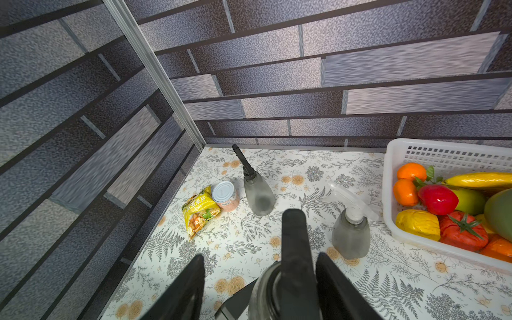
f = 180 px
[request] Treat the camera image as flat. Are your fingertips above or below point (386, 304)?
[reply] above
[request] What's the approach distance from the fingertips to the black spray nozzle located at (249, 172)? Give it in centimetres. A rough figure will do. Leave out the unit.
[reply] 33
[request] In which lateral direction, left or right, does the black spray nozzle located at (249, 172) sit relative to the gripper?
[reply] left
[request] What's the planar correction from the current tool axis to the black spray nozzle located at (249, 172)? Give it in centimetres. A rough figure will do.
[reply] left 3 / down 14
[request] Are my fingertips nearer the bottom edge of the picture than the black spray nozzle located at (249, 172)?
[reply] yes
